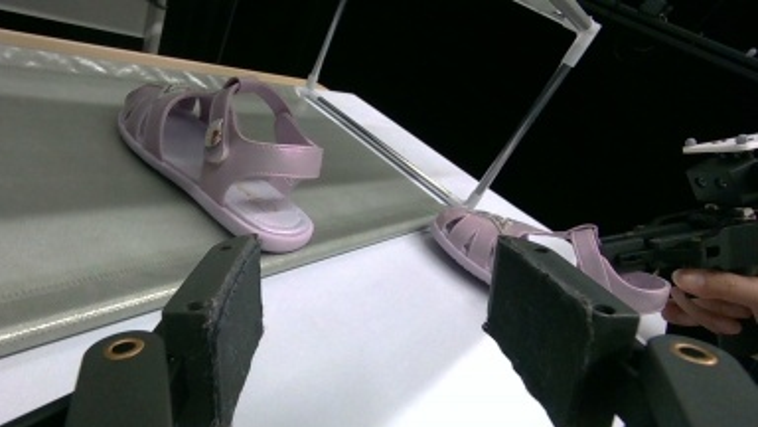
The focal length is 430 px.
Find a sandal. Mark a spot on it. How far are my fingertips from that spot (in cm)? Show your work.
Where the fingertips would meet: at (378, 261), depth: about 11.2 cm
Sandal: at (239, 172), depth: about 22.5 cm
Forward = object depth - fingertip depth = 22.5 - 11.2 = 11.3 cm
Right of the fingertips: about -6.2 cm
Down from the fingertips: about -4.0 cm
Distance = sqrt(forward^2 + right^2 + down^2) = sqrt(11.3^2 + (-6.2)^2 + (-4.0)^2) = 13.5 cm
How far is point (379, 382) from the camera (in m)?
0.210
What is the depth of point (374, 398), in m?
0.200
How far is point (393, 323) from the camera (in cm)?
25.1
